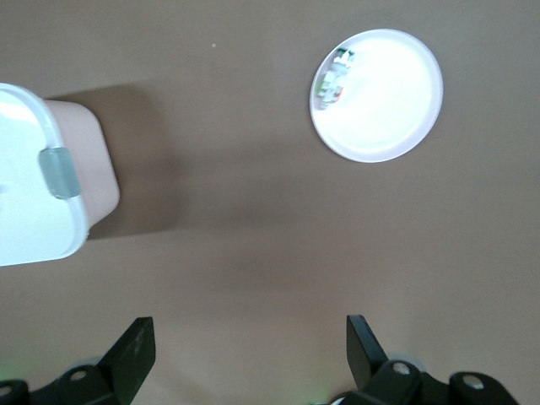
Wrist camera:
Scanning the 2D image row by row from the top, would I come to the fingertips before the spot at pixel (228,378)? yes
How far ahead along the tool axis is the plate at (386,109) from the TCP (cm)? 34.4 cm
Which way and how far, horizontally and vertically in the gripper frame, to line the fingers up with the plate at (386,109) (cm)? 18.6 cm to the right; 16.3 cm up
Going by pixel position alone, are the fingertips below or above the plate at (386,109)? below
